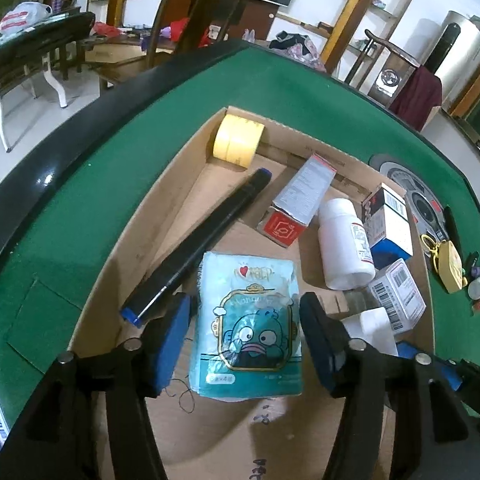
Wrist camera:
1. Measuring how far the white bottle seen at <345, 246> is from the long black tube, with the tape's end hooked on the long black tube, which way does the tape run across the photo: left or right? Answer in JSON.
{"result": "right"}
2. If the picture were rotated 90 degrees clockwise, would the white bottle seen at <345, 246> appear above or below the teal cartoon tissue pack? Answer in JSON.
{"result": "below"}
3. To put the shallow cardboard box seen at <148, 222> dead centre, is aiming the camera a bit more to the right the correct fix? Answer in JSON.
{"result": "no"}
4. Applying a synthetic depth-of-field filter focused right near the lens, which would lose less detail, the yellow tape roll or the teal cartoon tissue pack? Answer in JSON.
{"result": "the teal cartoon tissue pack"}
